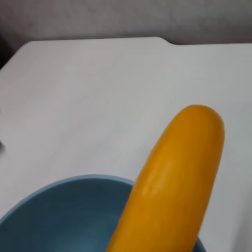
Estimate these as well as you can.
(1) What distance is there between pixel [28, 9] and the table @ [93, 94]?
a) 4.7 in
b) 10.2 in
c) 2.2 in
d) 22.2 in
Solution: b) 10.2 in
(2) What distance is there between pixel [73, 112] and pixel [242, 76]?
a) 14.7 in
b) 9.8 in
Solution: b) 9.8 in
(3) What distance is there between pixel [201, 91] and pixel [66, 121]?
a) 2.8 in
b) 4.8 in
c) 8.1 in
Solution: c) 8.1 in
